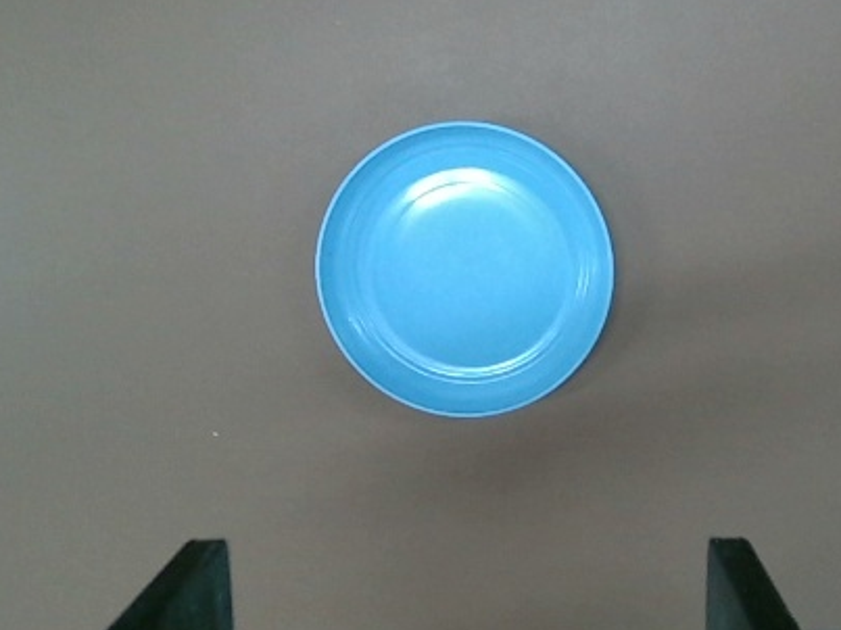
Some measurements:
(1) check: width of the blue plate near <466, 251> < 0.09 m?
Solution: Nope
